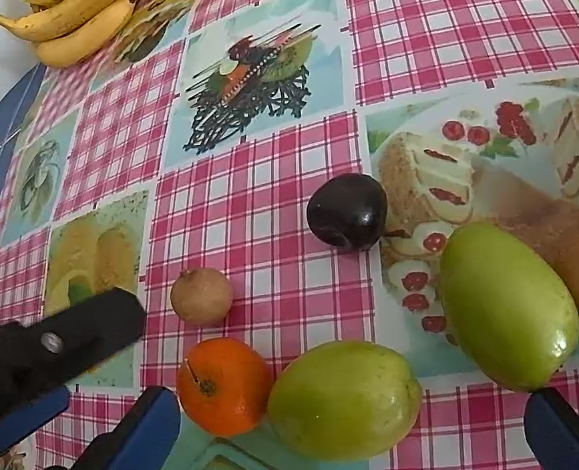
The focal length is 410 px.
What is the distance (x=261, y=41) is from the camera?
239 millimetres

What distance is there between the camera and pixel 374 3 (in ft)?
0.679

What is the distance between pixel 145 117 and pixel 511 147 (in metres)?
0.232

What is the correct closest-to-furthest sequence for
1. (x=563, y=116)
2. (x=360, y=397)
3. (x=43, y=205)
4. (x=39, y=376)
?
(x=39, y=376)
(x=360, y=397)
(x=563, y=116)
(x=43, y=205)

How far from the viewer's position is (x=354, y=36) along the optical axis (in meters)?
0.204

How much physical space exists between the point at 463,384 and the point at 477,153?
0.293 ft

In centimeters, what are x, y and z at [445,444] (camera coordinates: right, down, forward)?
(5.1, 7.1, 11.8)

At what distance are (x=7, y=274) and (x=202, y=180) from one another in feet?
0.807

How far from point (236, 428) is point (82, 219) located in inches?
7.84

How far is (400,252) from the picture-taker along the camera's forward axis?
15.1 centimetres

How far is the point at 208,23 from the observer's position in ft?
0.910

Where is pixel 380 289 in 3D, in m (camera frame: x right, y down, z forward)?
(0.034, 0.020, 0.150)

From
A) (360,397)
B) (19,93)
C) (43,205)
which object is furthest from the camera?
(19,93)

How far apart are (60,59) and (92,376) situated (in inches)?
14.46

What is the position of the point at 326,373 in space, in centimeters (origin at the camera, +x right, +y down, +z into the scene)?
(1.0, 4.0, 11.3)

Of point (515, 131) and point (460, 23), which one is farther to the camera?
point (460, 23)

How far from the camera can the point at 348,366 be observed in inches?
4.39

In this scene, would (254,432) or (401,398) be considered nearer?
(401,398)

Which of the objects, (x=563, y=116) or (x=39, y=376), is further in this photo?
(x=563, y=116)

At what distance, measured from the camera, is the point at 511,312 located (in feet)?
0.313

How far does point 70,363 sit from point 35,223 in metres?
0.275

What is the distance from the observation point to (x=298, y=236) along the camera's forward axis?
0.175m

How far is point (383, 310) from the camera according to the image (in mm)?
146
